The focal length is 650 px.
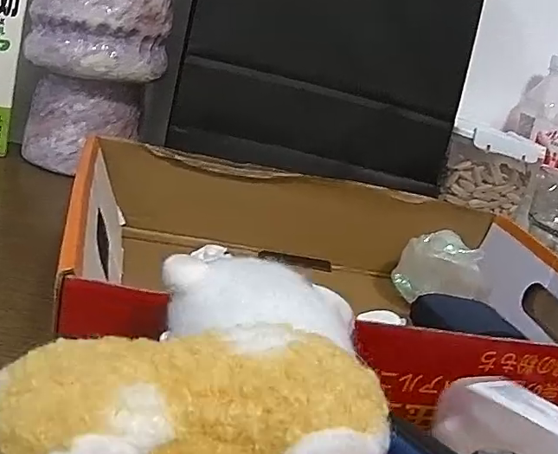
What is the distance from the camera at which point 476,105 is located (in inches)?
28.12

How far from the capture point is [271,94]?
56.9 cm

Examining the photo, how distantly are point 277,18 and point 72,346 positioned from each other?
1.543 feet

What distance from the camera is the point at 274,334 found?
145mm

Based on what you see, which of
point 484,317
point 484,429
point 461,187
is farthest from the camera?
point 461,187

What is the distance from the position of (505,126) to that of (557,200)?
0.414 feet

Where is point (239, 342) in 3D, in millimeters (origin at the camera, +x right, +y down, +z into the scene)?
(-9, 25, 140)

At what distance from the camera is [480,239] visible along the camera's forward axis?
525mm

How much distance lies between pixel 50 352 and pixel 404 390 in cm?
18.3

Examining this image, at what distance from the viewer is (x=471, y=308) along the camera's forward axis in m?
0.42

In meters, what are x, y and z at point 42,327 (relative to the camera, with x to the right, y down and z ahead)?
(-0.123, 0.053, 0.321)

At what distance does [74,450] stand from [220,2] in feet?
1.61

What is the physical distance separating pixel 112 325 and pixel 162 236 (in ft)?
0.77

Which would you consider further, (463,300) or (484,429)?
(463,300)

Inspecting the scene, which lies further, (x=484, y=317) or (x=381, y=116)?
(x=381, y=116)

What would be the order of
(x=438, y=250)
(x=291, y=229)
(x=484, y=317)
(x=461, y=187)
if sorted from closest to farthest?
(x=484, y=317) < (x=438, y=250) < (x=291, y=229) < (x=461, y=187)

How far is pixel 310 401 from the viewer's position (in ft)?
0.41

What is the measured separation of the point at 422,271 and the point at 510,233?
101 millimetres

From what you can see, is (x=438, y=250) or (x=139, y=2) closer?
(x=438, y=250)

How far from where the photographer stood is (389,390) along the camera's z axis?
0.27 metres

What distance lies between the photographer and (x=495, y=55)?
697 mm

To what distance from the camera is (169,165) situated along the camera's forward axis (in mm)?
450

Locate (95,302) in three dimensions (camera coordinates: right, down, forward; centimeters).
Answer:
(-6.6, 2.7, 22.8)
